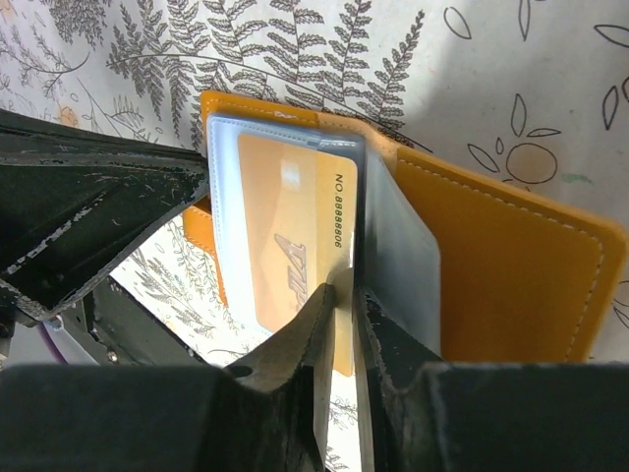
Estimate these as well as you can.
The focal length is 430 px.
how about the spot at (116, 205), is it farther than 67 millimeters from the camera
yes
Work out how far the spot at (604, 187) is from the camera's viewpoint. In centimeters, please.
10.0 centimeters
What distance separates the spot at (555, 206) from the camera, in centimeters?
10.1 centimeters
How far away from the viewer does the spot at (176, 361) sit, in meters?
0.288 meters
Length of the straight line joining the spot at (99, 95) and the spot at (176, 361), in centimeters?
16.8 centimeters
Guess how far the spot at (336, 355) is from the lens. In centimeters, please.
16.3 centimeters
